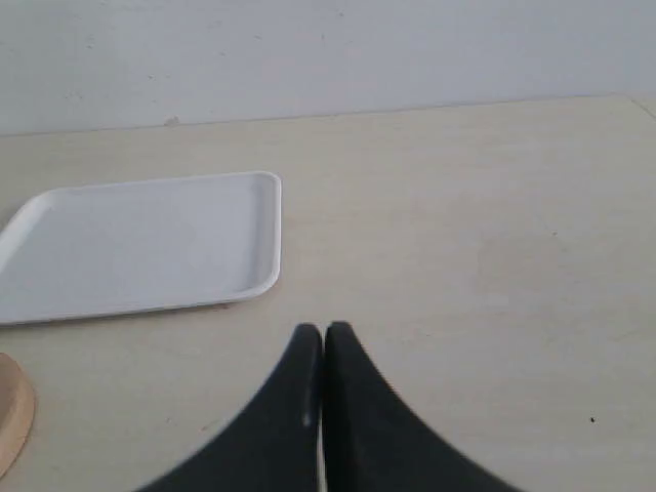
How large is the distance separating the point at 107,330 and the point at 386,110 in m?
0.450

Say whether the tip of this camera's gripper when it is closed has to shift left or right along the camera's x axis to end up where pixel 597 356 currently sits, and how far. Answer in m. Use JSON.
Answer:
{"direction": "right", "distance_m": 0.171}

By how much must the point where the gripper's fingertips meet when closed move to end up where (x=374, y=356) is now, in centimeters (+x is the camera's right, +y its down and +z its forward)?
(3.3, 5.6, 21.7)

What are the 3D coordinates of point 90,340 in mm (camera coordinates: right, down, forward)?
(-173, 85, 373)

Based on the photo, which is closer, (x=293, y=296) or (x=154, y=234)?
(x=293, y=296)

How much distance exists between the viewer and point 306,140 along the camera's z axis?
0.626 m

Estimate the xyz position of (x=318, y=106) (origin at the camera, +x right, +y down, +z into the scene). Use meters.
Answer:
(-0.011, -0.159, 0.676)

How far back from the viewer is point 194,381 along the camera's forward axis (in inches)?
13.11

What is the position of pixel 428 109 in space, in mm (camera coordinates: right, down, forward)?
(136, -154, 673)

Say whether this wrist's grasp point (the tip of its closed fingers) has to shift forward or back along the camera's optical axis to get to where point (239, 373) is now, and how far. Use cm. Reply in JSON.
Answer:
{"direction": "forward", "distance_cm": 21.5}

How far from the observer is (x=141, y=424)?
31.0 cm

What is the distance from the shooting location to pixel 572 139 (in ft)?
1.853

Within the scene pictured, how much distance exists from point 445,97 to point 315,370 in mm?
624

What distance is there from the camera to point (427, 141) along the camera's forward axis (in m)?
0.594

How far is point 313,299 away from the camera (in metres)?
0.388

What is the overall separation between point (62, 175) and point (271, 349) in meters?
0.399

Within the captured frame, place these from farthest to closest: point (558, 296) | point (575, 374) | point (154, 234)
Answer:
point (154, 234)
point (558, 296)
point (575, 374)

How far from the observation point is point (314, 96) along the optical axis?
2.194 feet

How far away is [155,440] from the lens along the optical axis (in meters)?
0.300

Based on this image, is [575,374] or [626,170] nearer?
[575,374]

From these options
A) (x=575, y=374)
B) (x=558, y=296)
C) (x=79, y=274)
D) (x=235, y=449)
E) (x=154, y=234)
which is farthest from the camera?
(x=154, y=234)

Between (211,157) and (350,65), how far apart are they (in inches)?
8.24

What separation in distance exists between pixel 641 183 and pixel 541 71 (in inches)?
8.85

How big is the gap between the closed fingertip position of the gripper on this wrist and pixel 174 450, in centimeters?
21.7

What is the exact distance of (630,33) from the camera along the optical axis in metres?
0.606

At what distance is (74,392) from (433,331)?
9.55 inches
